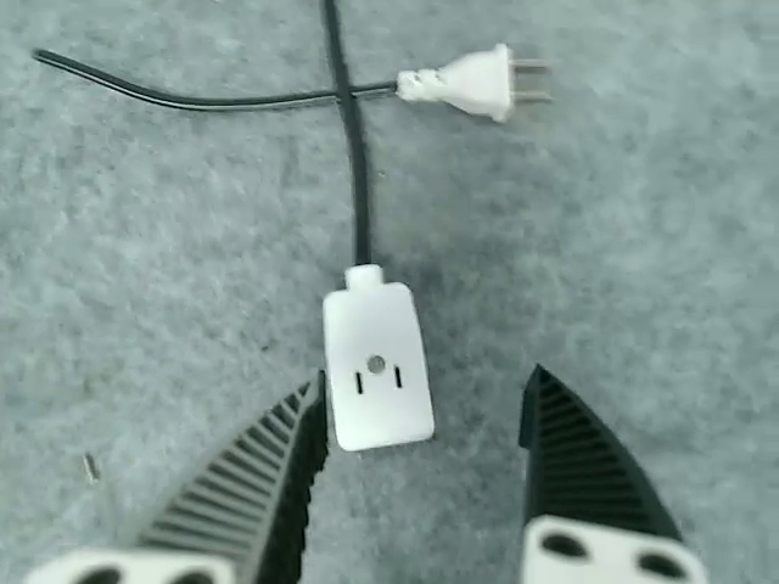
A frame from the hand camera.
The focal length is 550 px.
Prompt: Roughly how long would you say the white plug at 374,352 is?
Response: 57 mm.

Prompt: How about the white plug at 374,352, does it exceed 10 mm across? Return a boolean.
Response: True

